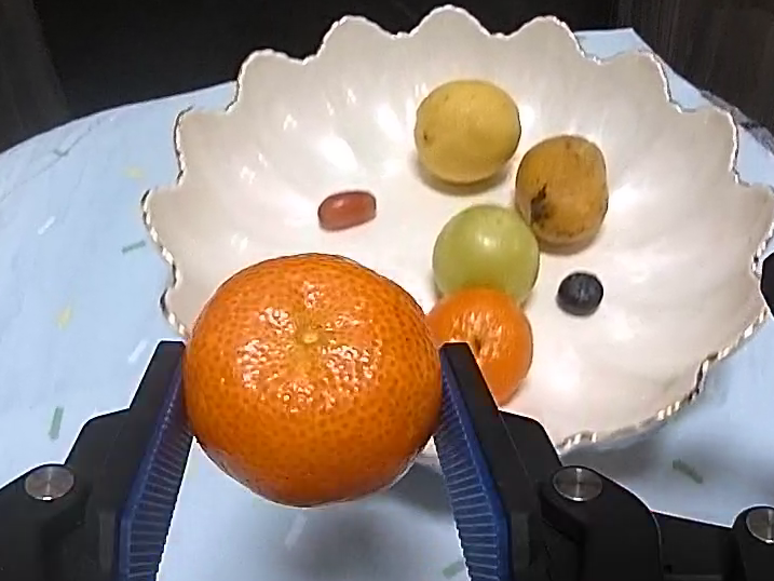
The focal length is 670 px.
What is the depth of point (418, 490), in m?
0.239
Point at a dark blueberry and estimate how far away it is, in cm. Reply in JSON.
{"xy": [580, 292], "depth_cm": 28.1}
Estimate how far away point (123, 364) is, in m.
0.295
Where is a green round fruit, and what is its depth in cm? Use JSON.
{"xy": [484, 247], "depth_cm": 27.0}
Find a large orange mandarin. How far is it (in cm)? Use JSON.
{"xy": [310, 369], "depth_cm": 9.7}
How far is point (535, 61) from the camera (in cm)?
36.9
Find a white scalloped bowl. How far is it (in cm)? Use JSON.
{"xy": [304, 131], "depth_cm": 36.5}
